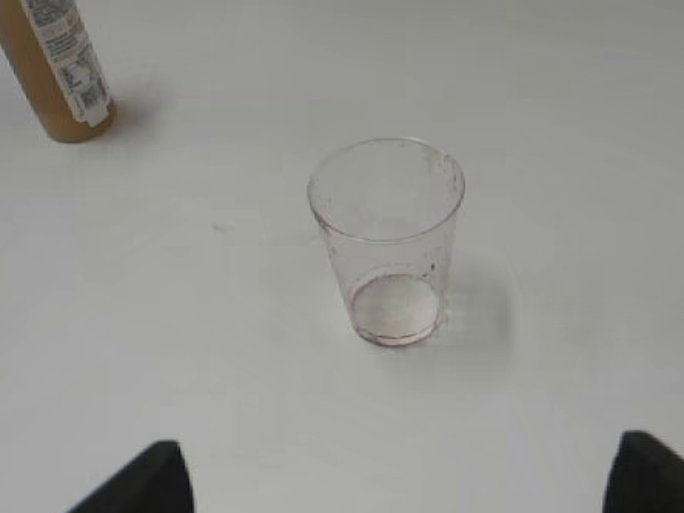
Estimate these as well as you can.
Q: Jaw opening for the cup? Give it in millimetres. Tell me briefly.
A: About 62 mm across.
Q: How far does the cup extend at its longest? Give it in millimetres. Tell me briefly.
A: 102 mm.
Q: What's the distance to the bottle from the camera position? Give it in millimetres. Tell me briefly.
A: Somewhere near 450 mm.
